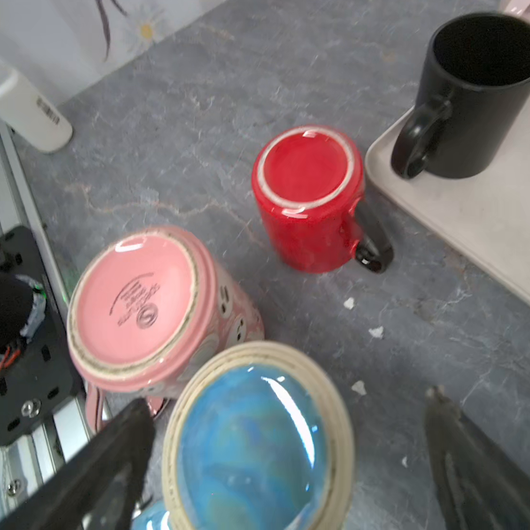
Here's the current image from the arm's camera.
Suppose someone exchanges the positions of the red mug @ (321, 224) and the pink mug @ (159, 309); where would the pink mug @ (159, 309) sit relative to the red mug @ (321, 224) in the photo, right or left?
right
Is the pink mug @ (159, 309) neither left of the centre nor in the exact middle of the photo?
no
